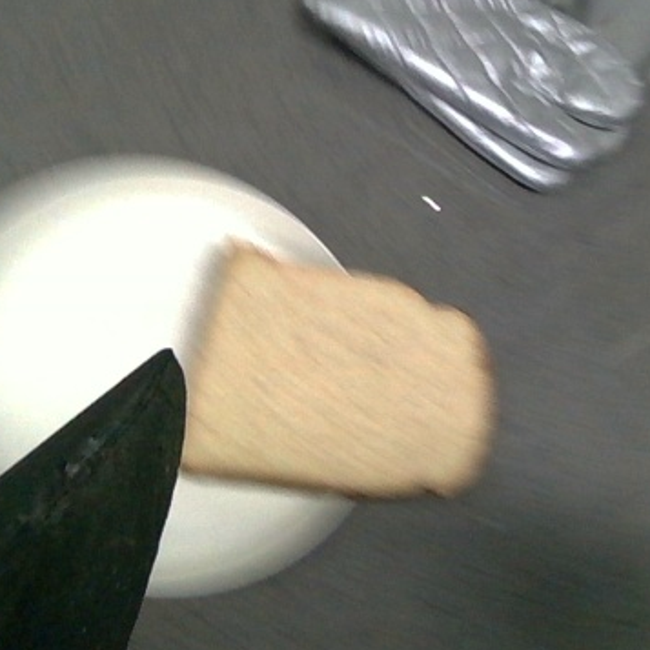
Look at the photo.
Tell me whether the bread sits left of the fingers.
Yep
Tell me the distance from the viewpoint to the bread. I need it in centimeters.
32 cm
